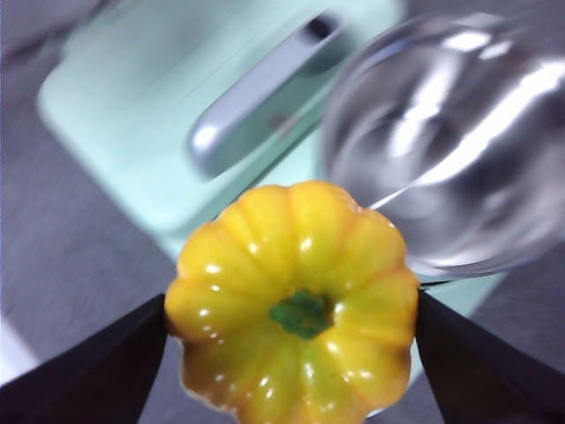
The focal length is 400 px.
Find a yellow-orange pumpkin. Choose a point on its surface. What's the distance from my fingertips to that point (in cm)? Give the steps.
Where the fingertips would meet: at (292, 306), depth ~ 12.3 cm
Yellow-orange pumpkin: at (295, 300), depth ~ 9.9 cm
Ahead = object depth - fingertip depth = 9.9 - 12.3 = -2.4 cm
Right of the fingertips ~ 0.0 cm
Down from the fingertips ~ -0.7 cm
Straight-line distance = sqrt(ahead**2 + right**2 + down**2) = sqrt((-2.4)**2 + 0.0**2 + (-0.7)**2) = 2.5 cm
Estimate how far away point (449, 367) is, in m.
0.096
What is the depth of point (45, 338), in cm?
34.4
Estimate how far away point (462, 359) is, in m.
0.090
